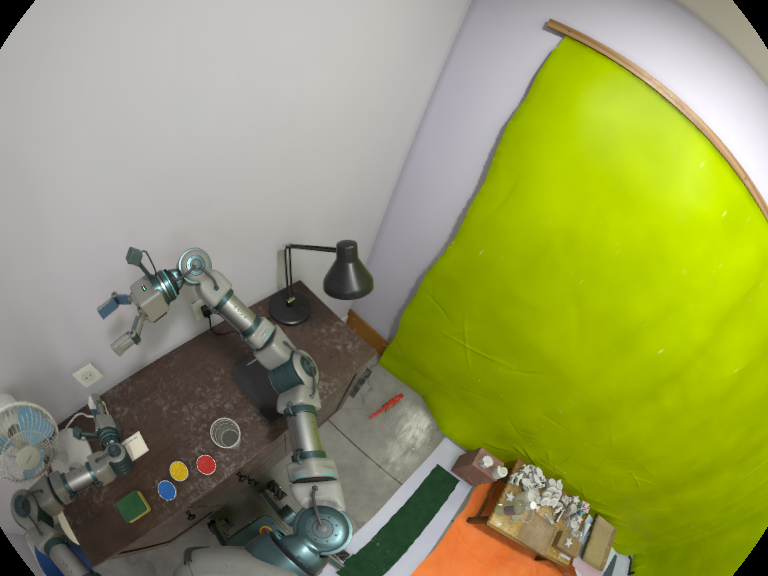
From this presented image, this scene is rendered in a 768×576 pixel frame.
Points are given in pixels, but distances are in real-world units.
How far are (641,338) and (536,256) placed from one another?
575 mm

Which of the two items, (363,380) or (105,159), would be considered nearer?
(105,159)

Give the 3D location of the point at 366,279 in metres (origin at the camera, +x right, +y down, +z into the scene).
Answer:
(-0.044, -0.021, 0.677)

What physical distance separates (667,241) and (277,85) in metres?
1.245

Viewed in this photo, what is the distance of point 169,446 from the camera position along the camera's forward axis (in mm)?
512

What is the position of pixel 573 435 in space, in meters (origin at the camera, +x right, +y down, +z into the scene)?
(0.990, 0.770, 1.035)

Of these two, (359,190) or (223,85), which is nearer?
(223,85)

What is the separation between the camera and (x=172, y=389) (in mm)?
627

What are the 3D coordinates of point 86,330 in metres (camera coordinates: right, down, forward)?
(-0.756, 0.108, 0.387)

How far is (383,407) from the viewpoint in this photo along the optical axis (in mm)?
1504

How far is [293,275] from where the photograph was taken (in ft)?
3.491

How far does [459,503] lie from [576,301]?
1319 millimetres

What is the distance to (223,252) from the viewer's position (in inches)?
27.22

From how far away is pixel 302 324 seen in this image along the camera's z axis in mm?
971

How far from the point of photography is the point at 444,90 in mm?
873

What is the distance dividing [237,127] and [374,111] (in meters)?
0.476

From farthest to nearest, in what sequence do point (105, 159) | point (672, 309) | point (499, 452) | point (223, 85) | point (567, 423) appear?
point (499, 452) → point (567, 423) → point (672, 309) → point (223, 85) → point (105, 159)

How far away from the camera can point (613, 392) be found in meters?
0.840

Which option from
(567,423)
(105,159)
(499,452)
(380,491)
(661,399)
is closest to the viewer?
(105,159)

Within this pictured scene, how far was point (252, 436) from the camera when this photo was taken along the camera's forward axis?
642 millimetres

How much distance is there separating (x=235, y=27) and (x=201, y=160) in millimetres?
300

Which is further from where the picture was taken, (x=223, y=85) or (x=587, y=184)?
(x=587, y=184)

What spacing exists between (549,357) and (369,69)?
126.6 centimetres
